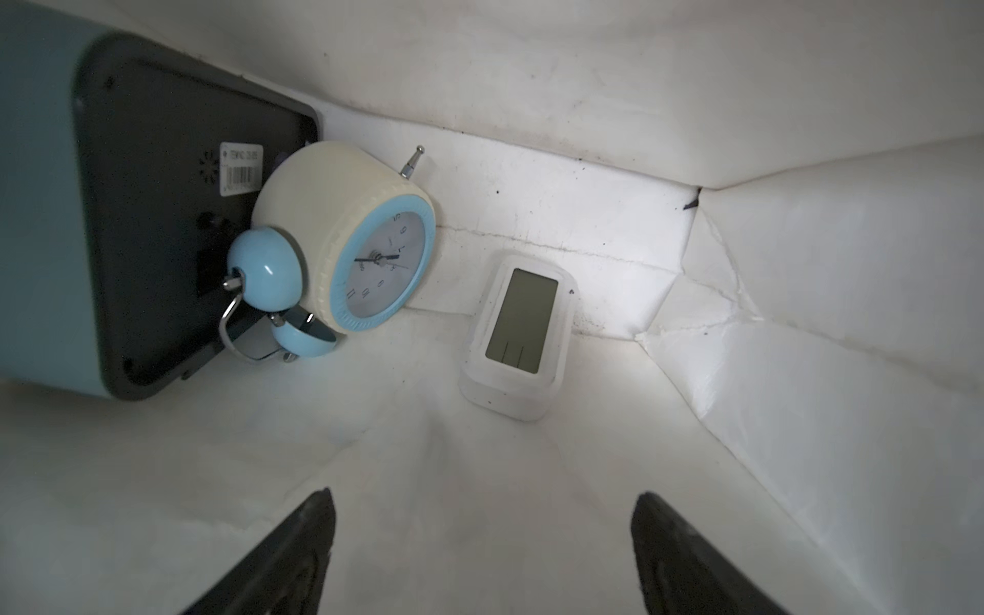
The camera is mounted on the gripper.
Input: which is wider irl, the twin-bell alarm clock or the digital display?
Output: the twin-bell alarm clock
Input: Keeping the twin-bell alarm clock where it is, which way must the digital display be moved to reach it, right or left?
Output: left
